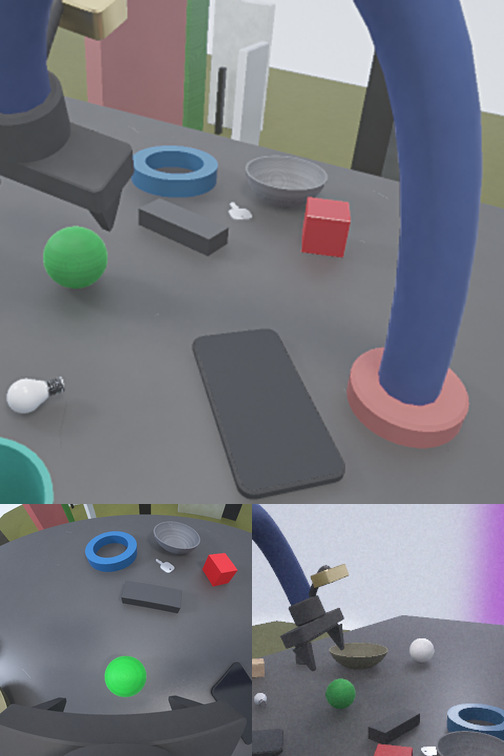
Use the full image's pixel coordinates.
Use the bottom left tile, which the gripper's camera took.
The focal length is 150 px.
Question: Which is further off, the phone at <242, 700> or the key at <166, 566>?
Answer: The key is farther.

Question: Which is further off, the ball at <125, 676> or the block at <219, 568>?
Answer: The block is farther.

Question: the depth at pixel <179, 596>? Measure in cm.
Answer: Close to 24.0 centimeters.

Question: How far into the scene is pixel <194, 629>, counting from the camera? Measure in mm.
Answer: 243 millimeters from the camera.

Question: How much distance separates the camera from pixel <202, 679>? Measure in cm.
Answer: That's 21.5 centimeters.

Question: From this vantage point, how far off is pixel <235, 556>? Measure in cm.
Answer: The depth is 29.0 centimeters.

